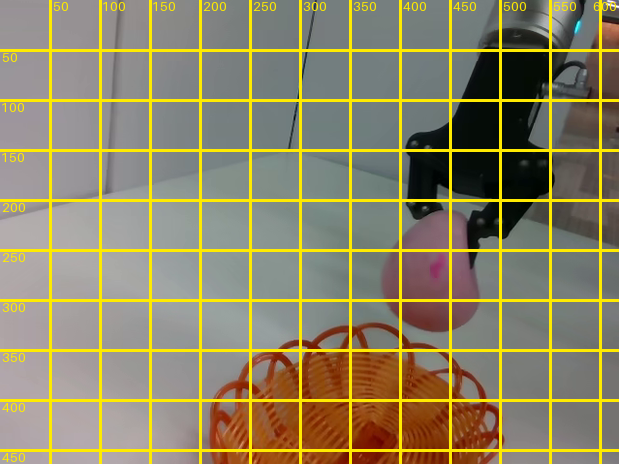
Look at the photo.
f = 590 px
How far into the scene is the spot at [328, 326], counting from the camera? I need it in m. 0.426 m
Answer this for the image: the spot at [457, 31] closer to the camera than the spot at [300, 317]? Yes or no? no
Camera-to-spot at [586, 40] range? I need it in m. 0.727 m
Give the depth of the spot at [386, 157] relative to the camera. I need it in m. 0.843 m
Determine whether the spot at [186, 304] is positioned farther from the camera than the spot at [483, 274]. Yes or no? no
